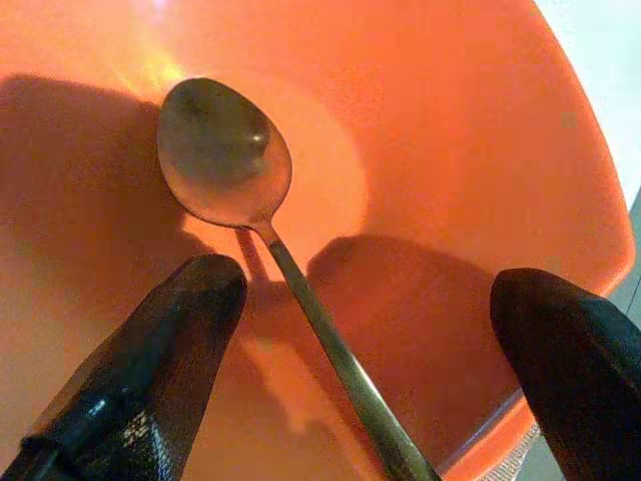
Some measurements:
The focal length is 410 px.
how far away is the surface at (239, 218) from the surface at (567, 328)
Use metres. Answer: Approx. 0.087 metres
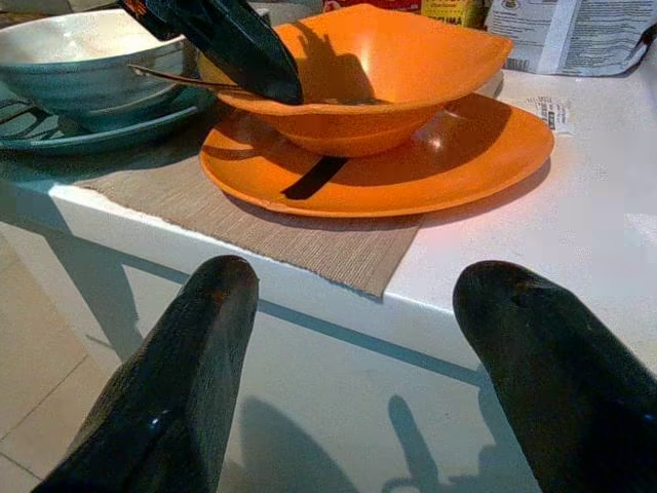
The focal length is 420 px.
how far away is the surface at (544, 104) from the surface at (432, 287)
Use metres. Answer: Approx. 0.237 metres
